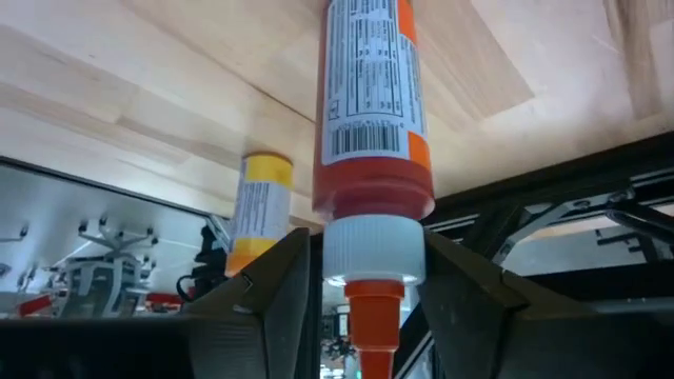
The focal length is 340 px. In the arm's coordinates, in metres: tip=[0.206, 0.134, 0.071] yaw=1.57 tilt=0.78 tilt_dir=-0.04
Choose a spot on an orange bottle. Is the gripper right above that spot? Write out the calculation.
Orange bottle: pixel (369, 105)
Going straight down, the gripper lands at: (367, 54)
Gap right in the image: about -0.002 m
Gap up in the image: about 0.030 m (measured parallel to the ground, though from here the point appears below the landing spot)
Image right, in the arm's axes = (cos(yaw), sin(yaw)) = (cos(1.57), sin(1.57)) = (0.001, 1.000)
Image up, in the arm's axes = (-sin(yaw), cos(yaw)) = (-1.000, 0.001)
Move = gap right * image right + gap up * image up = -0.002 * (0.001, 1.000) + 0.030 * (-1.000, 0.001) = (-0.030, -0.002) m
Target = tip + move = (0.206, 0.134) + (-0.030, -0.002) = (0.176, 0.132) m
Distance to move = sqrt((-0.030)^2 + (-0.002)^2) = 0.030 m
Lined up (within 0.02 m)? 0.030 >= 0.02, so no
